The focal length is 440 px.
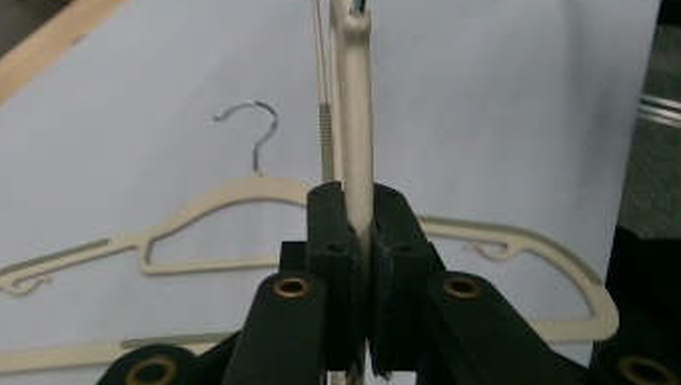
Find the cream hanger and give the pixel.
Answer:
[354, 82]

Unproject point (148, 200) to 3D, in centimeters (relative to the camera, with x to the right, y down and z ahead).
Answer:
(-14.2, 0.6, 31.0)

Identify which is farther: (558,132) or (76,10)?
(76,10)

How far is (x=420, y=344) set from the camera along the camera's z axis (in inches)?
3.15

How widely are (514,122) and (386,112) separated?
9.5 cm

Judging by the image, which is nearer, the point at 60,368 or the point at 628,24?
the point at 60,368

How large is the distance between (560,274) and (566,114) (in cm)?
13.3

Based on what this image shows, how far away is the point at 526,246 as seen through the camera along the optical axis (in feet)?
0.910

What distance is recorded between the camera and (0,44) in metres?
1.429

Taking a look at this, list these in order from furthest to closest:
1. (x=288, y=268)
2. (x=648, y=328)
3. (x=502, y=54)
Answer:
(x=502, y=54) > (x=648, y=328) > (x=288, y=268)

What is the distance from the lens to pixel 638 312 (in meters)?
0.275

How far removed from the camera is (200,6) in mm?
443

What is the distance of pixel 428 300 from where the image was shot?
0.239ft

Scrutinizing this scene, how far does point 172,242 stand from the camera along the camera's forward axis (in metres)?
0.289

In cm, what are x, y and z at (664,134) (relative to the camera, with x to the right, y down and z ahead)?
(85.0, -15.3, 120.3)

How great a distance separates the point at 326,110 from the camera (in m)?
0.341

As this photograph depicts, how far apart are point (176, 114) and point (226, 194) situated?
10.0 centimetres

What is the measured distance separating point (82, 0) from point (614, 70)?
56.1cm
